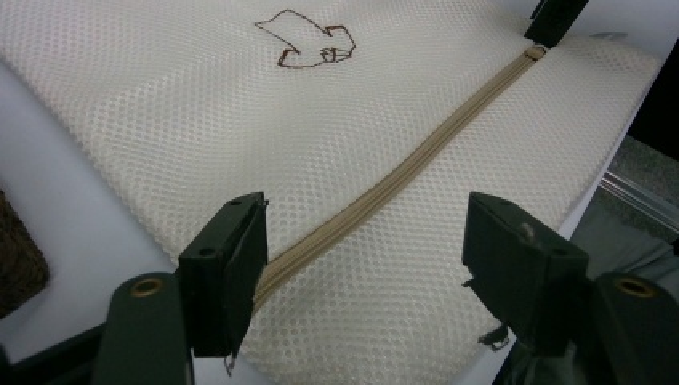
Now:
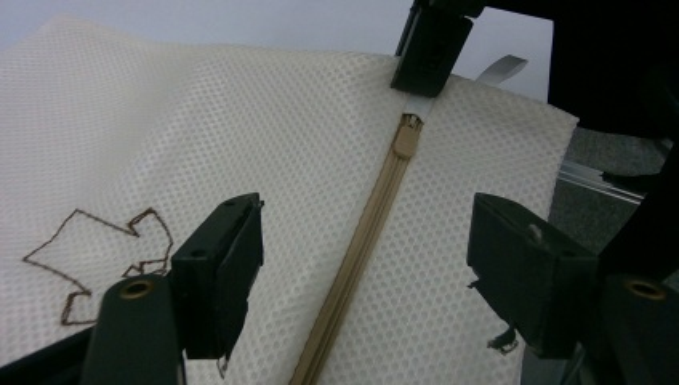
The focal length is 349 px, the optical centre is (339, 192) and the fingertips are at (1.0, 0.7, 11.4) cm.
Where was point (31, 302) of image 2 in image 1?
[261, 46]
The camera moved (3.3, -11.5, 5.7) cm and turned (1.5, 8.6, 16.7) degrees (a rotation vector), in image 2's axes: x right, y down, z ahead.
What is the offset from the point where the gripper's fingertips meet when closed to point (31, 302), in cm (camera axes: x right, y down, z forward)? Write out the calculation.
In image 1: (261, 46)
Lens distortion: small
Without the rotation = (261, 46) rotated by (-1.5, -8.6, -16.7) degrees = (165, 86)
Shift in y = 86 - 302 = -216 px
Pixels from centre = 86 - 192 = -106 px
Depth = (focal length * move down - pixels from centre * move ahead) / shift = (349 * (-11.5) - (-106) * 5.7) / (-216) = (-4013.5 - (-604.2)) / (-216) = -3409.3 / (-216) = 15.8 cm
Right of the camera ~ -14.1 cm
Down from the camera ~ 5.0 cm
Offset = (right, down, depth) - fingertips = (-14.1, 5.0, 15.8) - (1.0, 0.7, 11.4) = (-15.1, 4.3, 4.4) cm
Is that point where the fingertips would close? no
